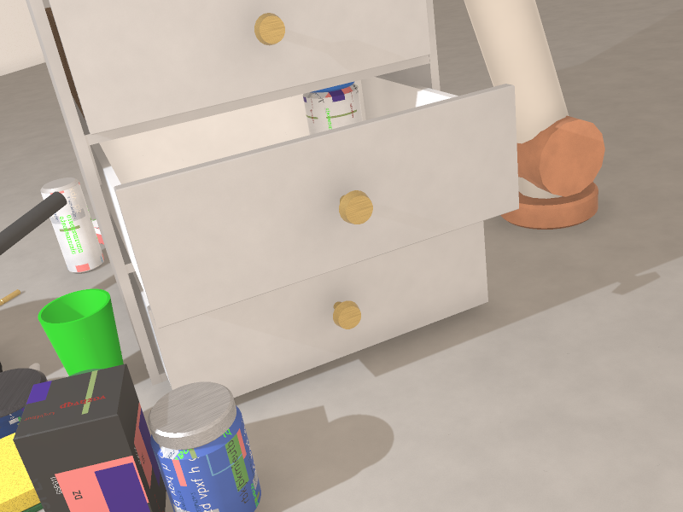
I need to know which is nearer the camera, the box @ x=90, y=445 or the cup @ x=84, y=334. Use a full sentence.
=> Of the cup @ x=84, y=334 and the box @ x=90, y=445, the one nearer the lens is the box.
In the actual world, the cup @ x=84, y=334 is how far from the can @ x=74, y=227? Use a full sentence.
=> The distance from the cup @ x=84, y=334 to the can @ x=74, y=227 is 0.355 m.
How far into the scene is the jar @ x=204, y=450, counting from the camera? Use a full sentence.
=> In camera coordinates, the jar @ x=204, y=450 has a depth of 0.494 m.
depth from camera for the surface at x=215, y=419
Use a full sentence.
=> The camera is separated from the surface at x=215, y=419 by 0.496 m.
